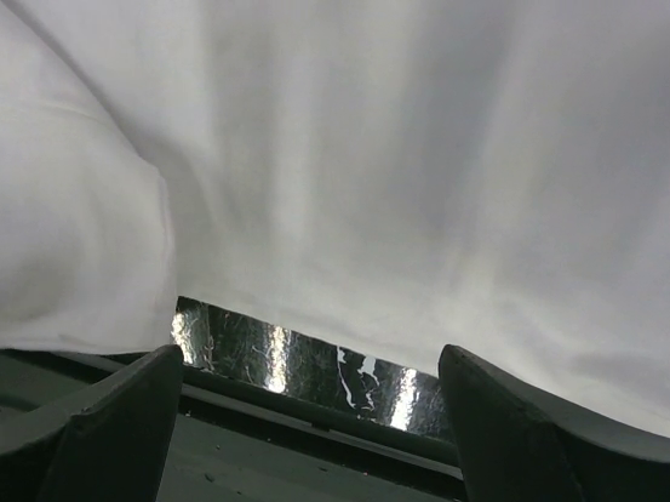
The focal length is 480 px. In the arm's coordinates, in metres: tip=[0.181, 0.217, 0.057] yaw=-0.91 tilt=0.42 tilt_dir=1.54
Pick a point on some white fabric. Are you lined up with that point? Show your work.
White fabric: at (405, 178)
Going straight down, the gripper lands at: (350, 279)
Error right in the picture ≈ 0.017 m
Error up in the picture ≈ 0.044 m
Picture right, in the arm's axes = (cos(yaw), sin(yaw)) = (cos(-0.91), sin(-0.91)) = (0.614, -0.790)
Picture up, in the arm's axes = (-sin(yaw), cos(yaw)) = (0.790, 0.614)
Move = error right · picture right + error up · picture up = 0.017 · (0.614, -0.790) + 0.044 · (0.790, 0.614) = (0.045, 0.014) m
New position = tip + move = (0.181, 0.217) + (0.045, 0.014) = (0.226, 0.231) m
Length of the move = √(0.045² + 0.014²) = 0.047 m
Lined up (within 0.02 m)? 0.047 ≥ 0.02, so no
